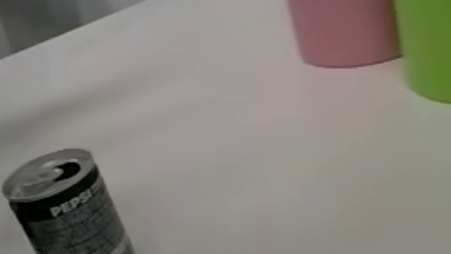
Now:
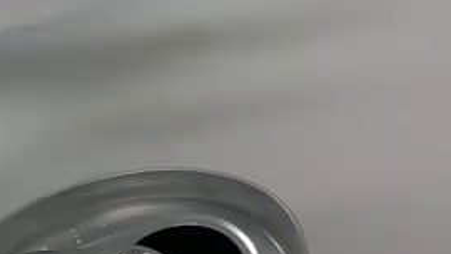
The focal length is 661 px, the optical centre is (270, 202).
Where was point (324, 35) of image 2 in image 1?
[142, 92]
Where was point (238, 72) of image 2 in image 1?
[92, 126]
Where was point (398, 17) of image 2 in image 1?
[186, 71]
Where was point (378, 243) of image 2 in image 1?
[168, 189]
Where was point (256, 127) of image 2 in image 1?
[106, 153]
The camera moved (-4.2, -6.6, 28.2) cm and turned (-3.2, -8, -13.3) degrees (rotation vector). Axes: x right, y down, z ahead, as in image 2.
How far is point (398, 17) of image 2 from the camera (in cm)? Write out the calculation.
Match in image 1: (186, 71)
Lens distortion: small
Corrected for the turn = (186, 71) rotated by (3.2, 8, 13.3) degrees = (314, 28)
Shift in x = 314 - 398 = -84 px
Pixels from centre = 314 - 270 = 44 px
Depth = (focal length * move right - pixels from centre * move ahead) / shift = (661 * (-4.2) - 44 * 28.2) / (-84) = (-2776.2 - 1240.8) / (-84) = -4017 / (-84) = 47.8 cm
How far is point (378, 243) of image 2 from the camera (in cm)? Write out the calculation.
Match in image 1: (168, 189)
Lens distortion: small
Corrected for the turn = (168, 189) rotated by (3.2, 8, 13.3) degrees = (270, 140)
Shift in x = 270 - 378 = -108 px
Pixels from centre = 270 - 270 = 0 px
Depth = (focal length * move right - pixels from centre * move ahead) / shift = (661 * (-4.2) - 0 * 28.2) / (-108) = (-2776.2 - 0) / (-108) = -2776.2 / (-108) = 25.7 cm
